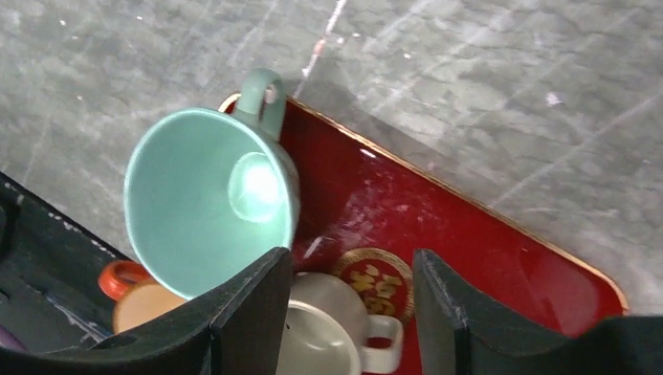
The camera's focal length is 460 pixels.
camera to the surface at (442,248) distance pls
A rough figure will do. 25 centimeters
What depth does the camera see the surface at (479,202) at? A rough figure will do. 24 centimeters
Camera distance of the red rectangular tray at (503,255)? A rough figure will do. 24 centimeters
